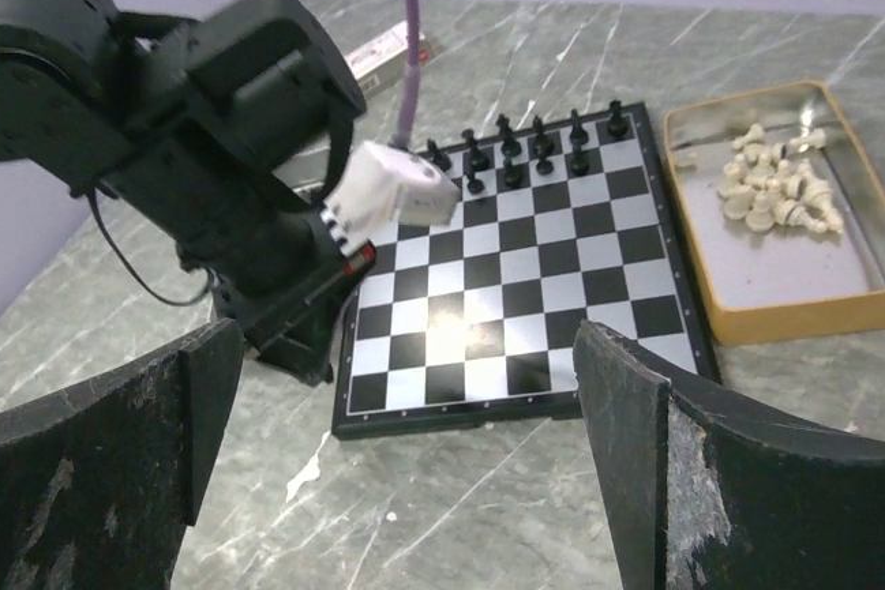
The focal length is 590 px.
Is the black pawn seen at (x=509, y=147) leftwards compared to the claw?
No.
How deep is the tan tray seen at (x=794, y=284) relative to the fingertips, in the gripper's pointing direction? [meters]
0.174m.
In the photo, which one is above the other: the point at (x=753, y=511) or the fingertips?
The fingertips.
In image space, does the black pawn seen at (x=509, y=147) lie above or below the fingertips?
Above.
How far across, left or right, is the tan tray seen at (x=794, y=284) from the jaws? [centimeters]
Right 26.2cm.
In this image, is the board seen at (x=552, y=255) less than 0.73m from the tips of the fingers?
Yes.
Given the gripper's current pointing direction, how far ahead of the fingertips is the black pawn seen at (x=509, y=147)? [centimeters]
35.4cm.
